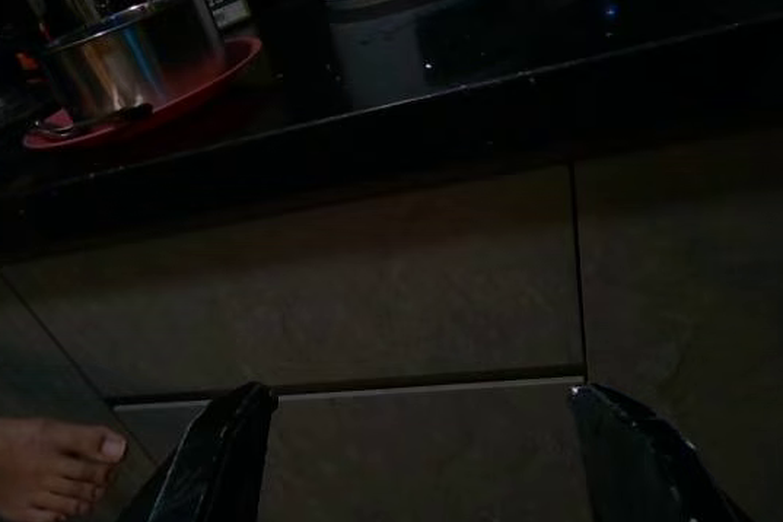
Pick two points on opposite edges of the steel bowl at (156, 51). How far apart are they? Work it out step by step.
Real size: about 13.8 cm
Endpoints: (56, 95), (216, 26)
Apparent size = sqrt((216 - 56)^2 + (95 - 26)^2) = 174 px
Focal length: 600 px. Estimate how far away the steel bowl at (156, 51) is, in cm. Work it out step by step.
Distance from the camera = focal length * real size / apparent size = 600 * 13.8 / 174 = 47.6 cm
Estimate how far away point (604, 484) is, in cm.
9.8
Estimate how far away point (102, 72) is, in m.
0.446
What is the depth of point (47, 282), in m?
0.535
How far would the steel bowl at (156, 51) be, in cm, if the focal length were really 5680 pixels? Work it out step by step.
Distance from the camera = focal length * real size / apparent size = 5680 * 13.8 / 174 = 450.5 cm
